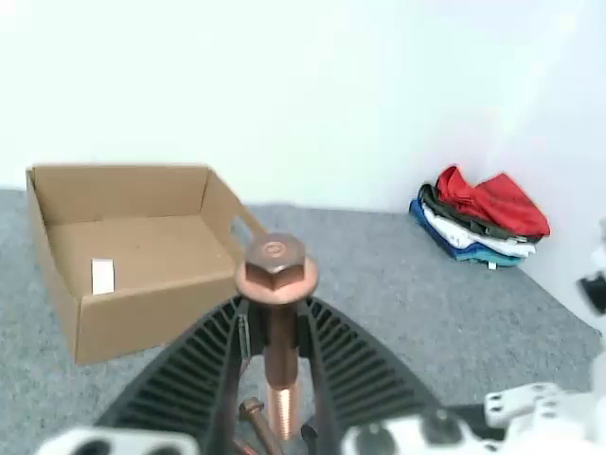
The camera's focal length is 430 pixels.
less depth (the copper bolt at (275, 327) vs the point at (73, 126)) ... copper bolt at (275, 327)
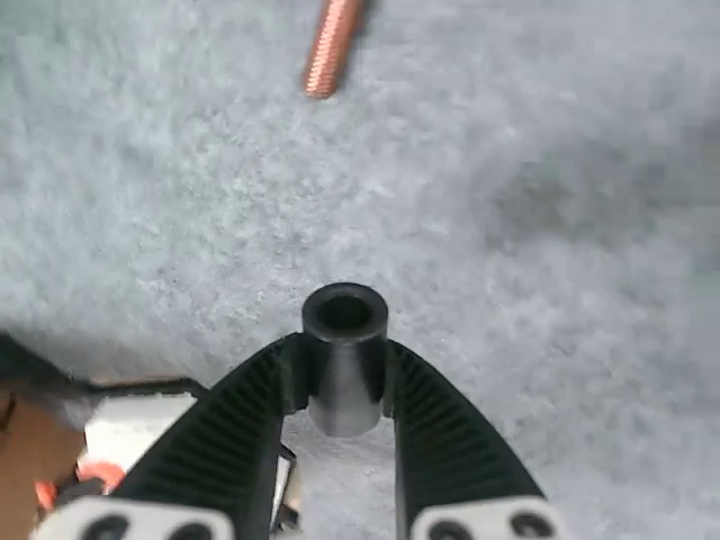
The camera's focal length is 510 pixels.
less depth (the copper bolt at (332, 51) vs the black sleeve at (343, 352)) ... black sleeve
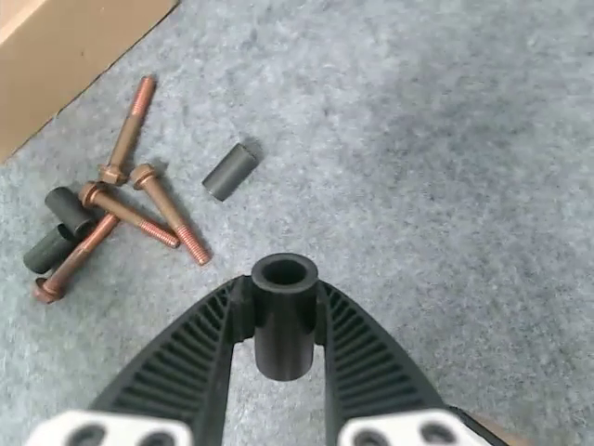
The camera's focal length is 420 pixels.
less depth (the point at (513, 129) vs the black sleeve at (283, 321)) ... black sleeve at (283, 321)
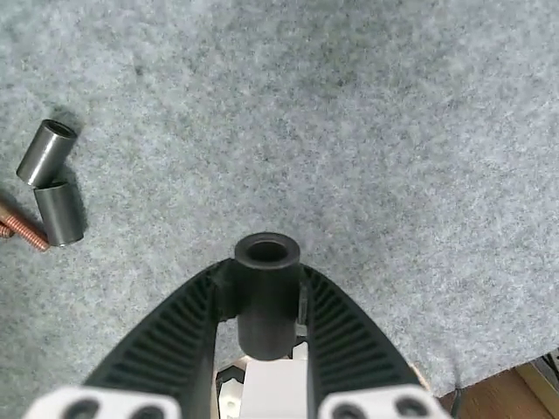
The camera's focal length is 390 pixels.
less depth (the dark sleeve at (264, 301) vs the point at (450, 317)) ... dark sleeve at (264, 301)
